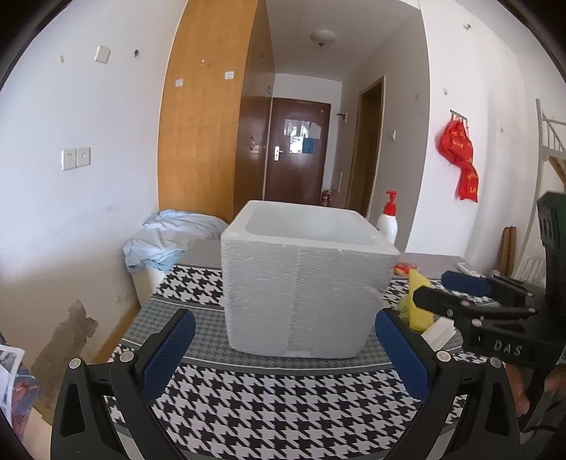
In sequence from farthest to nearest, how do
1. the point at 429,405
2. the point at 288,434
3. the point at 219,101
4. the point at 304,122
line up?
the point at 304,122 > the point at 219,101 > the point at 288,434 > the point at 429,405

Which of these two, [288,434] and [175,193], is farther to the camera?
[175,193]

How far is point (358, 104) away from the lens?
2.34 meters

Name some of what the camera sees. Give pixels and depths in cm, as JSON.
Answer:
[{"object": "white foam box", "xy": [304, 280], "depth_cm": 20.9}, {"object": "sponge", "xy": [420, 319], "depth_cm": 29.9}, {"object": "houndstooth tablecloth", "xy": [269, 410], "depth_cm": 18.7}]

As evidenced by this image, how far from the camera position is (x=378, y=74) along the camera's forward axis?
1692 mm

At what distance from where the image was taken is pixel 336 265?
205 millimetres

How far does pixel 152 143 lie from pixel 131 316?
3.799 ft

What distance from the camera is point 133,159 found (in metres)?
0.99

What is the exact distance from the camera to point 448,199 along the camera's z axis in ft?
4.22

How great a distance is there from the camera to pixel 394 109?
59.32 inches

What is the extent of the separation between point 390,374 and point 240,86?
1.54 meters

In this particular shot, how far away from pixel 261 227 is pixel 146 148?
4.267 ft

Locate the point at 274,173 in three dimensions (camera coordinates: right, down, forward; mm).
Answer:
(-177, -1305, 3739)

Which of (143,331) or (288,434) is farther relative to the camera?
(143,331)

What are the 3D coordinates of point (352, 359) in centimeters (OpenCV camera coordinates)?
(9.4, 15.6, 26.3)

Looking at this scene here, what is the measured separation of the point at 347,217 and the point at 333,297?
0.16m

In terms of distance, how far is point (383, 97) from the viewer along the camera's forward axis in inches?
66.01

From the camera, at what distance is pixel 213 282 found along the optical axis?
406 millimetres
